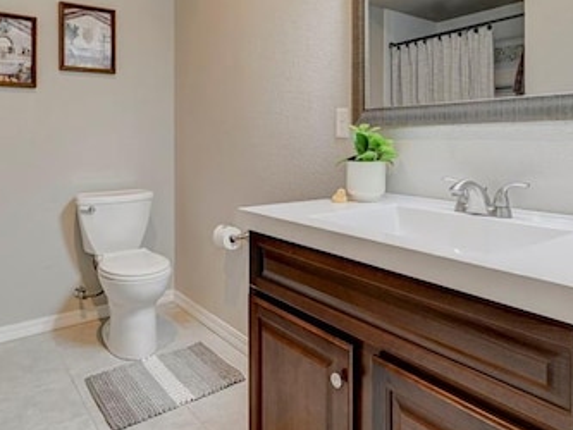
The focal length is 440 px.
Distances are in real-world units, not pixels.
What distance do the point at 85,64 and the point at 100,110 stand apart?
27 centimetres

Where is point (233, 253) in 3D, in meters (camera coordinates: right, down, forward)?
(-0.27, 0.17, 2.22)

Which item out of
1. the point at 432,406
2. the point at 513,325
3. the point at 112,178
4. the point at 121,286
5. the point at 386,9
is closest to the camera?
the point at 513,325

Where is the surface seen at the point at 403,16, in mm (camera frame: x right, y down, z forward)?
(370, -636, 1340)

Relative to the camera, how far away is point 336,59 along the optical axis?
1.58m

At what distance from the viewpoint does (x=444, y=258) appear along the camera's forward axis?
0.70 metres

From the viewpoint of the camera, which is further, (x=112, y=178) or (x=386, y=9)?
(x=112, y=178)

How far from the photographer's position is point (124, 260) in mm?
2199

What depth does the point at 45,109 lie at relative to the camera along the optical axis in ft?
7.47

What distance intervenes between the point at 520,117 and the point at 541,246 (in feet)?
1.53

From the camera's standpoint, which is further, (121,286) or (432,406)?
(121,286)

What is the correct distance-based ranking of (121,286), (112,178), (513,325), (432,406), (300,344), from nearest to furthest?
(513,325) < (432,406) < (300,344) < (121,286) < (112,178)

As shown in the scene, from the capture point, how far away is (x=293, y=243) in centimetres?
105

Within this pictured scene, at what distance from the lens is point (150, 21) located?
2.53 meters

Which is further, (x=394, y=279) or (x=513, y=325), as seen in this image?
(x=394, y=279)

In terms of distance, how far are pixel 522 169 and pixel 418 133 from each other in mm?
328

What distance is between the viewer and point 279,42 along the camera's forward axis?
181 cm

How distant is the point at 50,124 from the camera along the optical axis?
2303 mm

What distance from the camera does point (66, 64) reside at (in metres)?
2.28

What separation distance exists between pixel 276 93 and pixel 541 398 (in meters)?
1.49

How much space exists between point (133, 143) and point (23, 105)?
60cm

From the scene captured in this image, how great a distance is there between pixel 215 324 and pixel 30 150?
4.39ft

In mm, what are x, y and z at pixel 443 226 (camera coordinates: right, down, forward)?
(401, 19, 1164)
